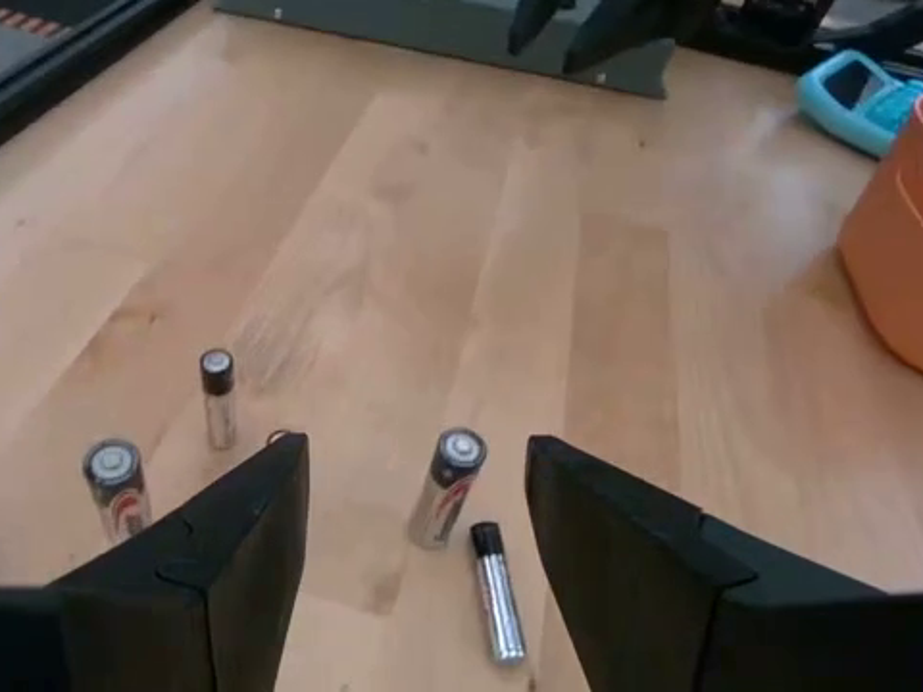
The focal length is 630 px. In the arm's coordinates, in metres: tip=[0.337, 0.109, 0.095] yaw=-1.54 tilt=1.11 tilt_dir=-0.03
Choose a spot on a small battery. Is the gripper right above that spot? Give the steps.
Small battery: at (458, 458)
Spot straight below the gripper: (369, 651)
Gap right in the picture ≈ 0.020 m
Gap up in the picture ≈ 0.036 m
Picture right, in the arm's axes = (cos(yaw), sin(yaw)) = (cos(-1.54), sin(-1.54)) = (0.031, -1.000)
Picture up, in the arm's axes = (-sin(yaw), cos(yaw)) = (1.000, 0.031)
Move = gap right × picture right + gap up × picture up = 0.020 × (0.031, -1.000) + 0.036 × (1.000, 0.031) = (0.037, -0.019) m
New position = tip + move = (0.337, 0.109) + (0.037, -0.019) = (0.374, 0.090) m
Distance to move = √(0.037² + (-0.019)²) = 0.042 m
Lined up (within 0.02 m)? 0.042 ≥ 0.02, so no
